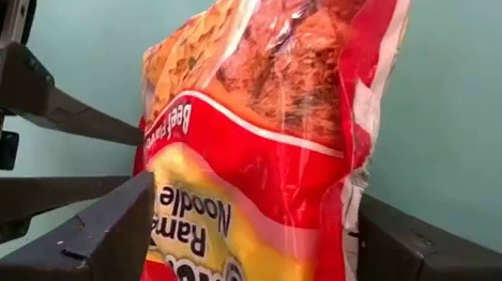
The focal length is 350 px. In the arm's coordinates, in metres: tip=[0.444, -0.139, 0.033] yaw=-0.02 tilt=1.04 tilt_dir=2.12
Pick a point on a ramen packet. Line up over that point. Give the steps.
Ramen packet: at (225, 164)
Where the gripper would land: (242, 194)
Offset right in the image ≈ 0.007 m, after correcting for the viewing angle (in raw pixels, the point is left of the landing spot)
Offset up in the image ≈ 0.004 m
Image right, in the arm's axes = (cos(yaw), sin(yaw)) = (cos(-0.02), sin(-0.02)) = (1.000, -0.020)
Image up, in the arm's axes = (-sin(yaw), cos(yaw)) = (0.020, 1.000)
Move = offset right * image right + offset up * image up = 0.007 * (1.000, -0.020) + 0.004 * (0.020, 1.000) = (0.007, 0.004) m
New position = tip + move = (0.444, -0.139) + (0.007, 0.004) = (0.451, -0.135) m
Length of the move = sqrt(0.007^2 + 0.004^2) = 0.008 m
Lined up before the move (within 0.02 m)? 0.008 < 0.02, so yes
